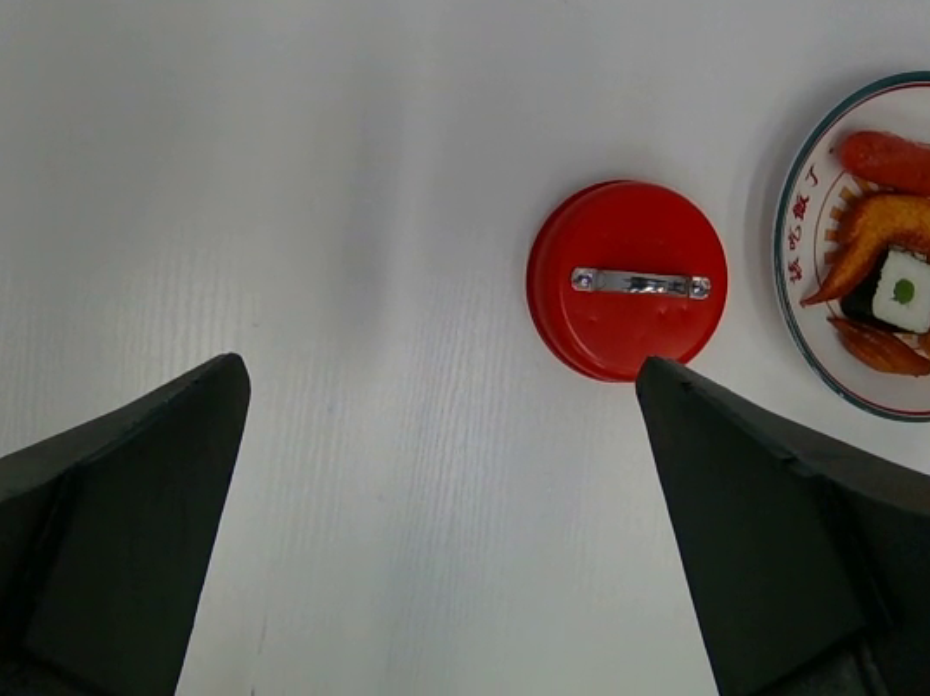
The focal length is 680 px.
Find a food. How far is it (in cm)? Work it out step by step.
Location: (922, 168)
Edge pixels: (908, 191), (922, 144)
Apparent span = √((922 − 908)² + (191 − 144)²) = 49 px
Actual span ≈ 2.6 cm
Distance from the camera = focal length × actual span / apparent span = 680 × 2.6 / 49 = 36.1 cm
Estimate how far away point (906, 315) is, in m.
0.374
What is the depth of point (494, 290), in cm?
35.8
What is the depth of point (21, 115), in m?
0.314
